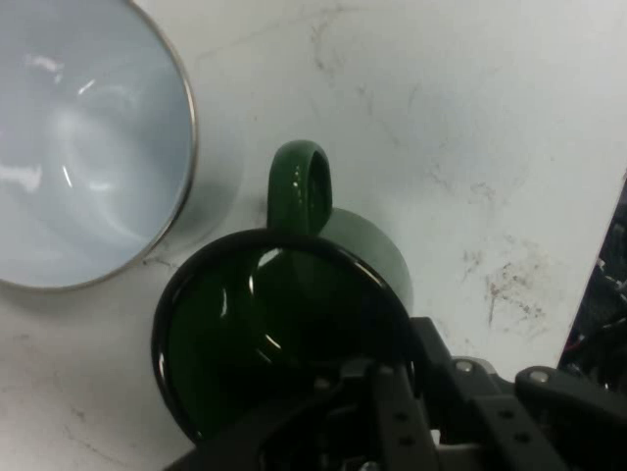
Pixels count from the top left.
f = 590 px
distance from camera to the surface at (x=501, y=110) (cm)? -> 29 centimeters
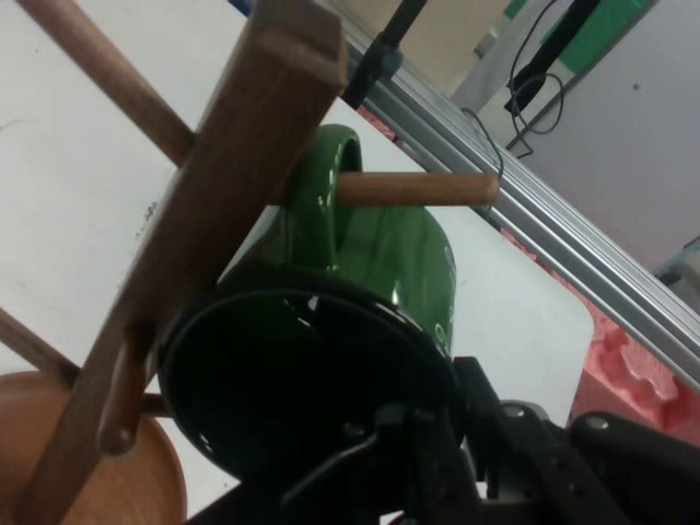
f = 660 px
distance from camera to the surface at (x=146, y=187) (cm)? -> 52 centimeters
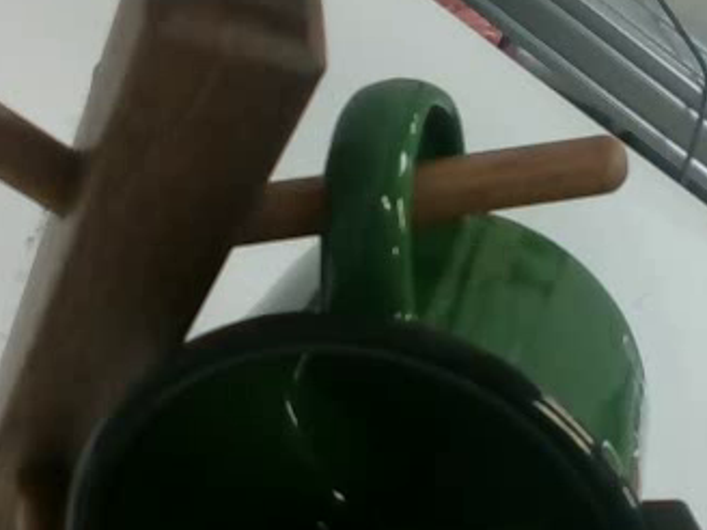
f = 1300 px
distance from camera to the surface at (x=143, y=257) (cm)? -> 19 centimeters
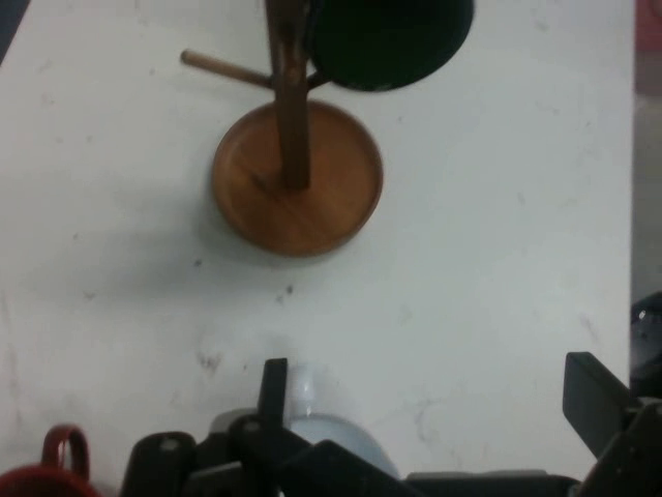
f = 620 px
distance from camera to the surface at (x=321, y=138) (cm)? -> 57 centimeters
